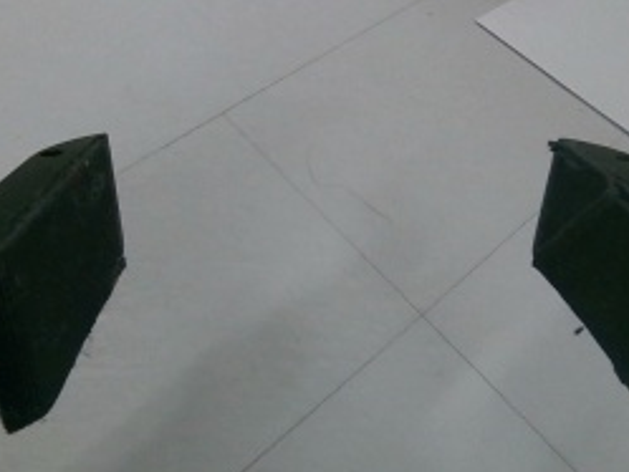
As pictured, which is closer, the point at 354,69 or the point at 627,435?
the point at 627,435

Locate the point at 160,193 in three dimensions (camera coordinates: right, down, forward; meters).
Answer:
(-0.046, -0.013, 0.162)

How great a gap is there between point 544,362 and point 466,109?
0.087 meters

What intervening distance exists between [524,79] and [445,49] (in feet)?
0.098

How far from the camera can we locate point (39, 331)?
0.075m

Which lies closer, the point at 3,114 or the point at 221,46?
the point at 3,114

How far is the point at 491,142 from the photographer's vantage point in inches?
7.15

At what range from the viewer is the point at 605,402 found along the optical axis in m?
0.141

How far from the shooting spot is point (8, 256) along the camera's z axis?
6.7cm

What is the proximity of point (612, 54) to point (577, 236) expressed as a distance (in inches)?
5.92

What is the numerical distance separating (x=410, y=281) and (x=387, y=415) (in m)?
0.037

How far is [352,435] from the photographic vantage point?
0.434 ft

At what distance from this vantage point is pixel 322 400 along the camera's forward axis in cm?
13.5

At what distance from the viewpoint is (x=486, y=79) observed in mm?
196

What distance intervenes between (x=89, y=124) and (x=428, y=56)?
4.76 inches

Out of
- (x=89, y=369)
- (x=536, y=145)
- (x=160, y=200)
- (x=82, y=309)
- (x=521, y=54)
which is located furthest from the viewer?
(x=521, y=54)

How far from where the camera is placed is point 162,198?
161 mm

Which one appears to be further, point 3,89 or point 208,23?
point 208,23

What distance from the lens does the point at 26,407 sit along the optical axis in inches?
2.92

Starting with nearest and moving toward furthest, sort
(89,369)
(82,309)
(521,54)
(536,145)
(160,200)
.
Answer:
(82,309) < (89,369) < (160,200) < (536,145) < (521,54)

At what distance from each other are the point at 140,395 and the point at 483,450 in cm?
8.3

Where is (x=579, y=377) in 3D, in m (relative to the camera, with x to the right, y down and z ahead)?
(0.068, 0.036, 0.144)

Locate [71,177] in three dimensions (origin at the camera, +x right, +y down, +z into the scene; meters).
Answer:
(-0.038, -0.009, 0.083)
